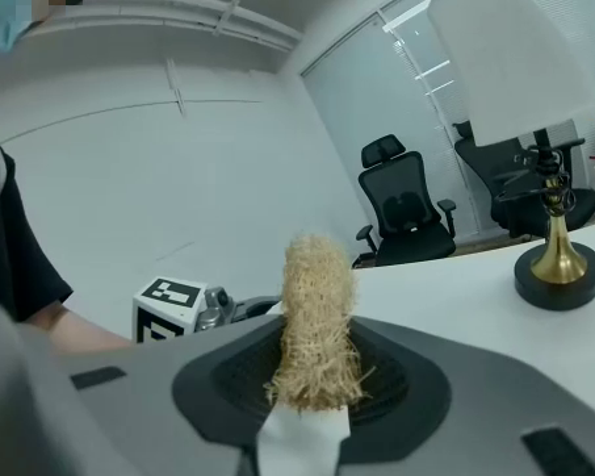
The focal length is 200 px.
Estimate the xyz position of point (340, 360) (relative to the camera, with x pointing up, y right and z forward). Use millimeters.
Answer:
(-62, 21, 91)

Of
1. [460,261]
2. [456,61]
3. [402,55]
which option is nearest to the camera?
[456,61]

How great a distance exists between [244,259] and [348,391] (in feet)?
4.770

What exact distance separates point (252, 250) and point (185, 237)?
1.616ft

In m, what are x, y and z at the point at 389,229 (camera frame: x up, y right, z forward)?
(0.061, 0.723, 1.461)

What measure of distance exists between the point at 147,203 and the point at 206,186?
0.425 metres

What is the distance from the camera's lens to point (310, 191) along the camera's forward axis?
6.647ft

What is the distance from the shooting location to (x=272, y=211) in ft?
5.557

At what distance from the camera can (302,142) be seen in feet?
6.848

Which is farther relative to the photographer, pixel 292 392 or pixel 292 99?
pixel 292 99

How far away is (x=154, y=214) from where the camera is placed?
44.58 inches

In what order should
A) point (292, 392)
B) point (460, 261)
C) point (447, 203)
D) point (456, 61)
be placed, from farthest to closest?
point (447, 203) → point (460, 261) → point (456, 61) → point (292, 392)

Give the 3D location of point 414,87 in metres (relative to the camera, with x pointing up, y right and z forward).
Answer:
(1.324, 1.012, 1.286)

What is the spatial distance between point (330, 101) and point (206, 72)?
1.295m

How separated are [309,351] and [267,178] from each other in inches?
68.86

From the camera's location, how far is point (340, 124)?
74.47 inches

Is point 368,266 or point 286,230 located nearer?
point 286,230

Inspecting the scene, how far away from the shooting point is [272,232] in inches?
65.33

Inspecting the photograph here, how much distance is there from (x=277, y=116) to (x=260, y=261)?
1.537 metres

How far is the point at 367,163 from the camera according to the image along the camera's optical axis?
144.7 cm

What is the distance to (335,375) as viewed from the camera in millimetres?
87

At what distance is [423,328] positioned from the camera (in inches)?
9.56
